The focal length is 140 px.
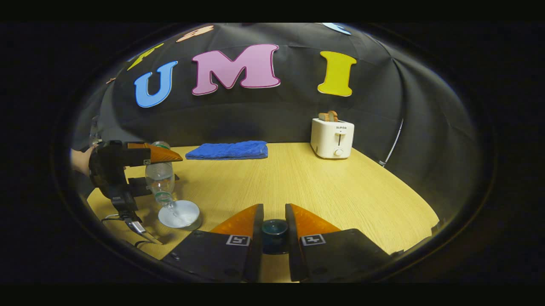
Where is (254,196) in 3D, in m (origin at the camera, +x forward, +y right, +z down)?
(0.299, -0.043, 0.105)

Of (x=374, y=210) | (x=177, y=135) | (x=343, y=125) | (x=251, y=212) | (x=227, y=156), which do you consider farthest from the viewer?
(x=177, y=135)

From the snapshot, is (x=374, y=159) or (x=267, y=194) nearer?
(x=267, y=194)

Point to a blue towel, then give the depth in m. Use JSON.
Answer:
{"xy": [228, 150], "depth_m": 0.570}

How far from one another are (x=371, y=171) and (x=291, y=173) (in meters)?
0.277

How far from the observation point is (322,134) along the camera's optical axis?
457 millimetres

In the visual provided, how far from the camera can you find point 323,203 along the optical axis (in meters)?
0.261

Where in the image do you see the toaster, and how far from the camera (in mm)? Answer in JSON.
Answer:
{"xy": [332, 138], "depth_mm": 433}

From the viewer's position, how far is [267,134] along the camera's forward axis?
65.5 cm

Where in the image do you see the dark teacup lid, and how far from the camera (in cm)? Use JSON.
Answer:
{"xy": [274, 229], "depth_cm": 10.3}

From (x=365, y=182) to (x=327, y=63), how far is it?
582 millimetres

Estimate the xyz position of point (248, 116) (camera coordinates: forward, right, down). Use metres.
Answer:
(0.595, -0.112, -0.210)

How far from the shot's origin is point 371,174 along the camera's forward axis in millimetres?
358

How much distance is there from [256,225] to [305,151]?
1.683ft

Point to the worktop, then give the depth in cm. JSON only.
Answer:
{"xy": [323, 187], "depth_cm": 32.1}

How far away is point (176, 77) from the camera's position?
1.399 feet

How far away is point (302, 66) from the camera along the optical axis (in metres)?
0.468

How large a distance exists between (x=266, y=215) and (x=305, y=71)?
2.056 ft

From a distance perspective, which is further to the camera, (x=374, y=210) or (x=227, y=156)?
(x=227, y=156)

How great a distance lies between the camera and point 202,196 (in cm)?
29.3

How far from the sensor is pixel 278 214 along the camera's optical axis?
0.785 feet
